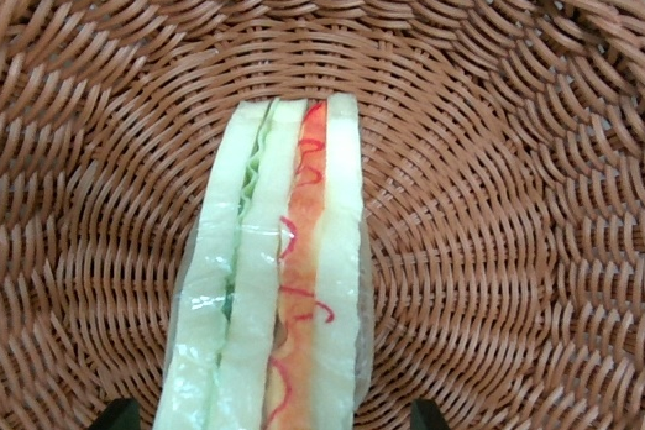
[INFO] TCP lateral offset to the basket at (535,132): right 10.2 centimeters
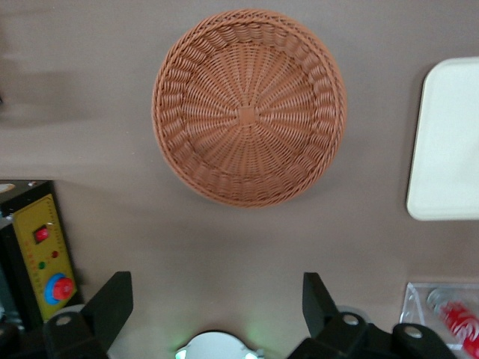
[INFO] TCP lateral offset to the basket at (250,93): right 2.8 centimeters
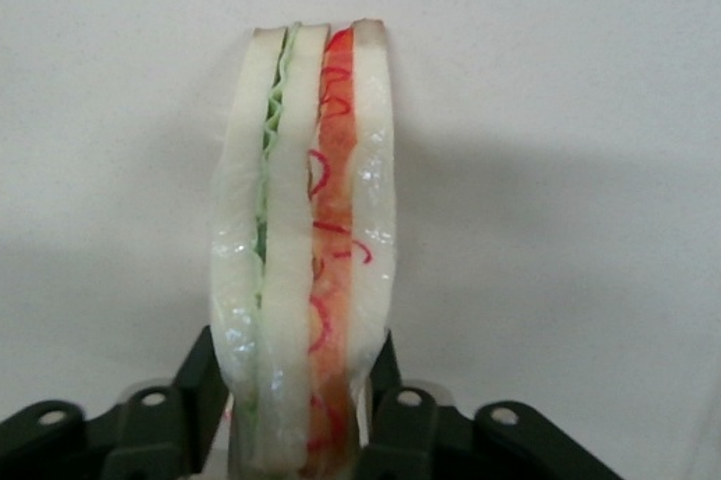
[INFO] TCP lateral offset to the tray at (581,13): right 9.8 centimeters
